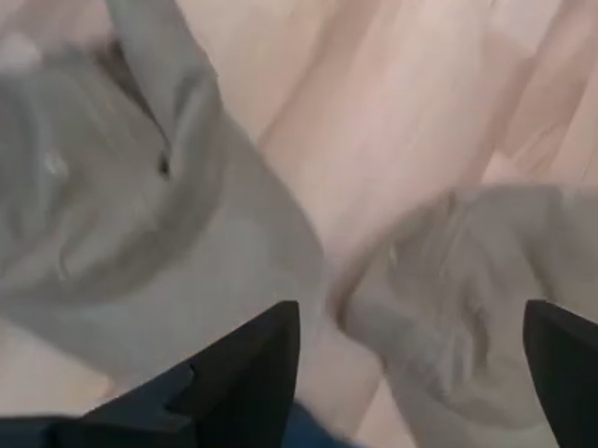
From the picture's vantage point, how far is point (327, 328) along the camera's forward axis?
0.293 meters

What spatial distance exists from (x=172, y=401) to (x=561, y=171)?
0.351 metres

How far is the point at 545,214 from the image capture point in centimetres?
29.9

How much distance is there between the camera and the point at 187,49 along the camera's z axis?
24.5cm

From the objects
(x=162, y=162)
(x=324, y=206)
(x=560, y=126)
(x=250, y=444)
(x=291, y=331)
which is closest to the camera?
(x=250, y=444)

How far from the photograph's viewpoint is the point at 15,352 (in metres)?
0.262

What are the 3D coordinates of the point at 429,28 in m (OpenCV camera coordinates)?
(0.090, -0.135, 0.326)

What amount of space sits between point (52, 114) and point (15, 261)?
0.233 ft

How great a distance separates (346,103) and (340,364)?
0.165m

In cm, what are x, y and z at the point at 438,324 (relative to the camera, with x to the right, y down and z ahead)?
(7.7, 5.5, 25.5)

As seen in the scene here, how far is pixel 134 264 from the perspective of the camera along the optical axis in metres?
0.226

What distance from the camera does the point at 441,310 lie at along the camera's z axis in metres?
0.258

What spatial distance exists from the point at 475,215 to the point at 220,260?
0.162 m

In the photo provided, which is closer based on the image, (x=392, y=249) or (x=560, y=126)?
(x=392, y=249)

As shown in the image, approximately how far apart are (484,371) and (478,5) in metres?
0.256

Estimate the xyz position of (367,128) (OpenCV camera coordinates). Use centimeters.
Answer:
(4.5, -6.2, 31.0)

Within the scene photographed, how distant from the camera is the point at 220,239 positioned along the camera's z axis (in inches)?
9.66

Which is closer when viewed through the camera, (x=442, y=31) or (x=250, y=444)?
(x=250, y=444)

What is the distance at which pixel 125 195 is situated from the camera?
22.7cm

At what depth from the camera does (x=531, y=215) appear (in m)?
0.302

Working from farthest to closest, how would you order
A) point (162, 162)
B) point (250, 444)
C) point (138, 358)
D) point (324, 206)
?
point (324, 206), point (138, 358), point (162, 162), point (250, 444)

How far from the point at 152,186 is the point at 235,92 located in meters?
0.097

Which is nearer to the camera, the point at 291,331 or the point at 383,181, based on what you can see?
the point at 291,331
